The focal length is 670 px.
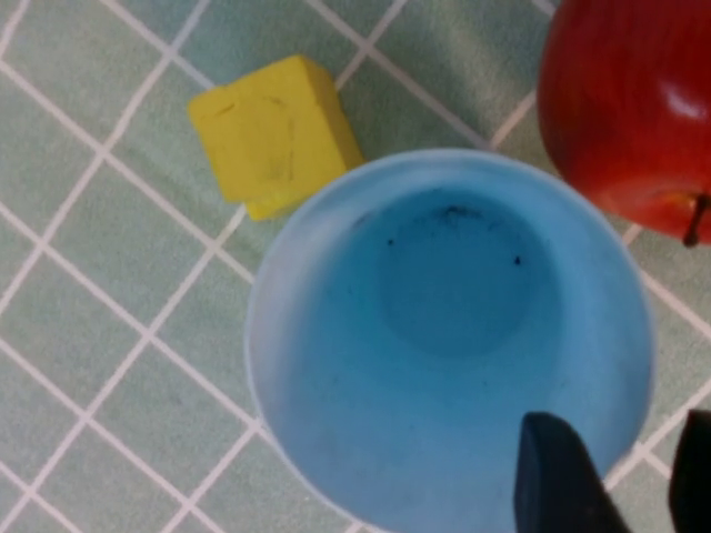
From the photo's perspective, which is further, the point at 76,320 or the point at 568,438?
the point at 76,320

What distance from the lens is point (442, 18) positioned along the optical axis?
210 mm

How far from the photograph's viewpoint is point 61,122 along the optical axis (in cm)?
24.0

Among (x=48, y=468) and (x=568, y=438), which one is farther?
(x=48, y=468)

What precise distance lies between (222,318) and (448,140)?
102 mm

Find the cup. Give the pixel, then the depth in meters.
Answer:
(444, 334), 0.218 meters

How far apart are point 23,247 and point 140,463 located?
0.309ft

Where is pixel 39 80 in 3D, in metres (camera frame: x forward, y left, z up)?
(0.239, 0.108, 0.068)

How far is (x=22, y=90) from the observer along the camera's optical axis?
0.790 ft

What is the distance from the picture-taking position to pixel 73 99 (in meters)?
0.238

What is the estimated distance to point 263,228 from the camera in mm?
235

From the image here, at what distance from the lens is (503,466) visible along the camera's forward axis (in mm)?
162

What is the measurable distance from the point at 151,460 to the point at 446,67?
0.182 m

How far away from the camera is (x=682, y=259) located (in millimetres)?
214

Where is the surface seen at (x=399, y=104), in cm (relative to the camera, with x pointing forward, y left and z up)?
(21.8, -1.7, 5.5)

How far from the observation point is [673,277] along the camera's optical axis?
0.216m

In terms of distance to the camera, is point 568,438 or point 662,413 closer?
point 568,438

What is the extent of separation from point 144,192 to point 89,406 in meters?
0.089
